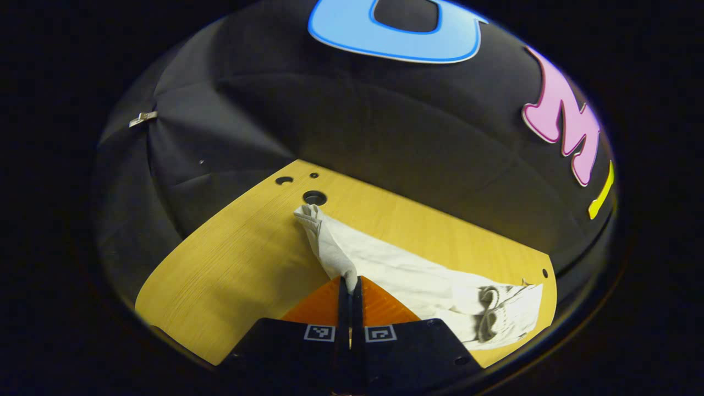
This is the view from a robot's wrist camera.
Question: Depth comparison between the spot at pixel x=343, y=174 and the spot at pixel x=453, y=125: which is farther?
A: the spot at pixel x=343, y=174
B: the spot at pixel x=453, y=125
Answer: A

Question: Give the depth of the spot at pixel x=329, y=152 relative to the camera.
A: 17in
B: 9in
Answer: A

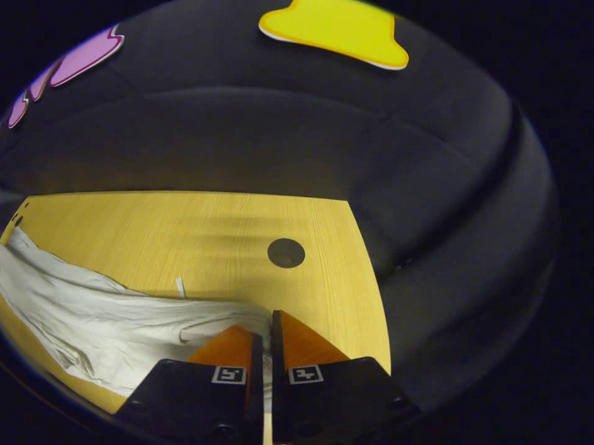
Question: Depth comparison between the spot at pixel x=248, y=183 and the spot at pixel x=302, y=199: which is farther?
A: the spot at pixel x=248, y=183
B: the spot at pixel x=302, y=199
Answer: B

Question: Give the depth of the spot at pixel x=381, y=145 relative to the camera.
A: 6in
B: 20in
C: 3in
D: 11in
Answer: D

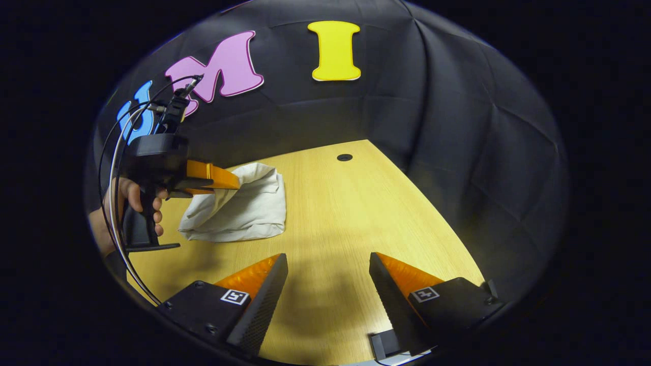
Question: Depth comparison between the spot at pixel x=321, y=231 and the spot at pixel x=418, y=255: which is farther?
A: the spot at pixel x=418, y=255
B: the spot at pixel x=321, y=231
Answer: B

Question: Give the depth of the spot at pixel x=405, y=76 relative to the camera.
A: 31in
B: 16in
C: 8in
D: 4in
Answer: B

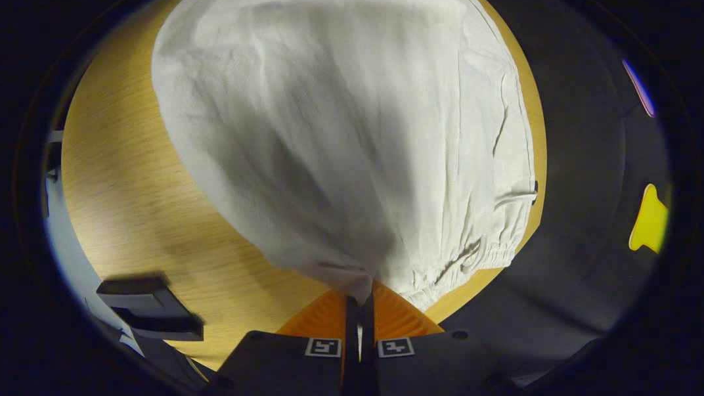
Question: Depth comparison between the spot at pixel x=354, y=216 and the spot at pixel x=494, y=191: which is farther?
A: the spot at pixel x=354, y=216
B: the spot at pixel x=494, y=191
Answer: B

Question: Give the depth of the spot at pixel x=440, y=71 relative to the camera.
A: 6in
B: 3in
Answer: A

